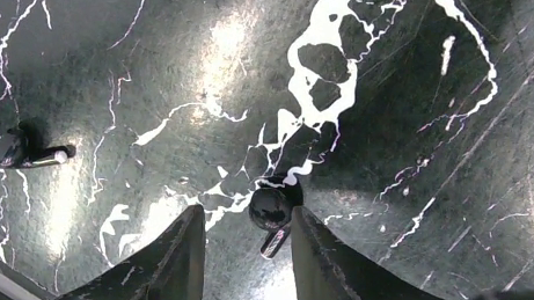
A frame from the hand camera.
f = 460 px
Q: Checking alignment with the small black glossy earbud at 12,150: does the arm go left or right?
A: left
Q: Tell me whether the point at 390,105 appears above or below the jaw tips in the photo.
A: above
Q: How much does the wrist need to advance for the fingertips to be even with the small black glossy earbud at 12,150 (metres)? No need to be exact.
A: ~0.05 m
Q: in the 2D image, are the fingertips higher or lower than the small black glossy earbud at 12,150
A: lower
